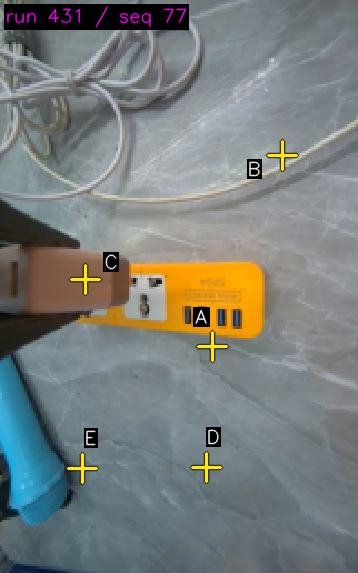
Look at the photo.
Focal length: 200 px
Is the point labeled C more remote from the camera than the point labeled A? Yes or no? No.
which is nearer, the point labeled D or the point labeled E The point labeled D.
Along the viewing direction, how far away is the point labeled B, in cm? 13.5 cm.
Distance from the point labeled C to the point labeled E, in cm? 29.3 cm.
